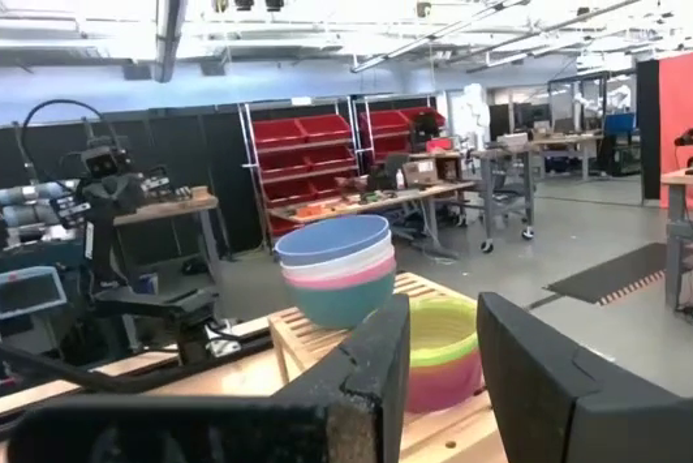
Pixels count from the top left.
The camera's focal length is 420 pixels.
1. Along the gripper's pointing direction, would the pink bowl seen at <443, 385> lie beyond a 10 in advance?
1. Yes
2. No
2. No
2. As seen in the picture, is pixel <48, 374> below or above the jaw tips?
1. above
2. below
2. below
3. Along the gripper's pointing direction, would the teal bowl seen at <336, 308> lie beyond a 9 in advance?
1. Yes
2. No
1. Yes
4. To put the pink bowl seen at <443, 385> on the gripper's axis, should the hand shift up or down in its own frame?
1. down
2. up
1. down
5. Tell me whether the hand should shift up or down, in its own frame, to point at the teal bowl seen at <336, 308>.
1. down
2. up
1. down
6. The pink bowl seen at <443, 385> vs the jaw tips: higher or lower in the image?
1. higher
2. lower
2. lower
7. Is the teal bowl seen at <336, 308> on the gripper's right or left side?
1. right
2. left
2. left
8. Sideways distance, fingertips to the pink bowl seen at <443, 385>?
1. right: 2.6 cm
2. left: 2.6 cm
1. right: 2.6 cm
